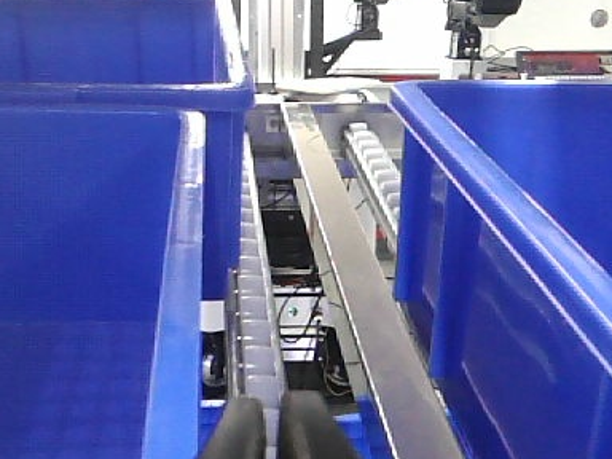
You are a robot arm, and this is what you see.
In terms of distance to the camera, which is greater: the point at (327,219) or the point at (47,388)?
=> The point at (327,219) sits farther back.
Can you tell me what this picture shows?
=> It shows a gripper's view between large blue plastic bins set along metal rails and roller tracks, with cables and equipment visible below and behind.
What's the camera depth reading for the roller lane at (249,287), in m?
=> I'd estimate 0.645 m.
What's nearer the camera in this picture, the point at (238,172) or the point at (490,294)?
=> The point at (490,294) is closer to the camera.
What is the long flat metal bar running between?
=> The metal bar runs between the blue bins on the left and the blue bin on the right.
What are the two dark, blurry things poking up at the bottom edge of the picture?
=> The gripper's fingers
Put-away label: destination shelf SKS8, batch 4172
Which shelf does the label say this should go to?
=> The label says it should go to shelf SKS8.
